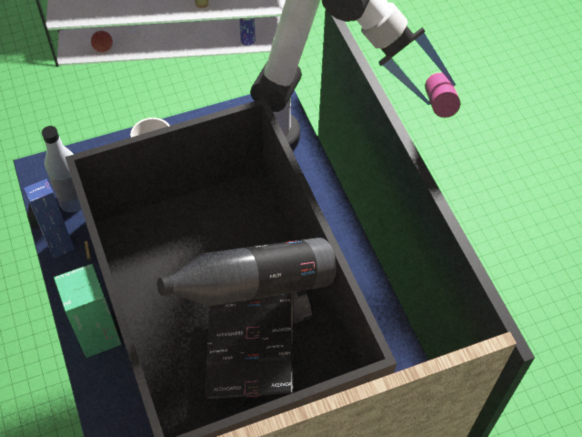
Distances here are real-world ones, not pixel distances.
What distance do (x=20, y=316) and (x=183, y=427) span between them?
3.785ft

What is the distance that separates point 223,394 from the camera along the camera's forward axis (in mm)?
1545

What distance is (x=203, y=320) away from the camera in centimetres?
170.7

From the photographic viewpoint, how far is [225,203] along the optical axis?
73.04 inches

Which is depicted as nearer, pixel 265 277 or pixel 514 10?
pixel 265 277

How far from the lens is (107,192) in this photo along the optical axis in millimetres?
1761

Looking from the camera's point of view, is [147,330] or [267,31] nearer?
[147,330]

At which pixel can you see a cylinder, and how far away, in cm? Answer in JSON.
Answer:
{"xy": [442, 96], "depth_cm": 158.4}

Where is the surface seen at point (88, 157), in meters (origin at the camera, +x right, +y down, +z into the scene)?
(-0.378, -0.115, 1.652)

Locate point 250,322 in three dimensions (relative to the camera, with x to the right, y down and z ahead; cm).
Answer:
(-7.4, 18.9, 160.8)

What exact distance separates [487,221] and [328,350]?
1246mm

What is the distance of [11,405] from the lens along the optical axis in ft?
7.97

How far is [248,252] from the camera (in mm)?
1473

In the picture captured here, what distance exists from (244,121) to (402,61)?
151.8cm

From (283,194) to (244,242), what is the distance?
0.13 metres

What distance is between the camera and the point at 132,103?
3.02 metres

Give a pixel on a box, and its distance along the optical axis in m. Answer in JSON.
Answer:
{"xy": [49, 218], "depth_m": 1.674}

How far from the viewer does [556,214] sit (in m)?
2.79

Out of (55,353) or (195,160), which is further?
(55,353)
